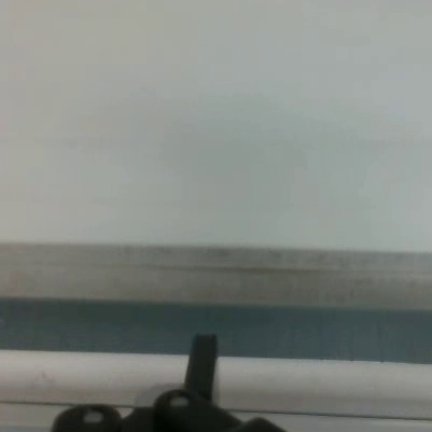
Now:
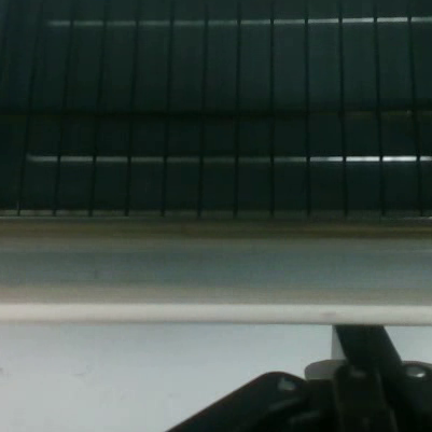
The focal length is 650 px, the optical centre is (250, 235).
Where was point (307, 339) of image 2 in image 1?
out of view
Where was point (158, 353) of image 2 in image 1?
out of view
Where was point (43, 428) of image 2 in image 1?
out of view
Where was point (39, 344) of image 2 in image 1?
out of view
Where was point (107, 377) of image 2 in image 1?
out of view
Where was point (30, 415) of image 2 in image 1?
out of view
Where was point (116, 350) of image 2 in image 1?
out of view
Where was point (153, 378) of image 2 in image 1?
out of view
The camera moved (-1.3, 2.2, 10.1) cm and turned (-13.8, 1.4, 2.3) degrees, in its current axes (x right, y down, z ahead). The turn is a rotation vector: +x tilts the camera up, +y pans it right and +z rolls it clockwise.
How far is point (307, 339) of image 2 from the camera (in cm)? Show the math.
Same point in image 1: out of view, so can't triangulate
Depth ≈ 42.5 cm
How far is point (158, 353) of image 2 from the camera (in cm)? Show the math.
Same point in image 1: out of view, so can't triangulate
Depth ≈ 42.6 cm
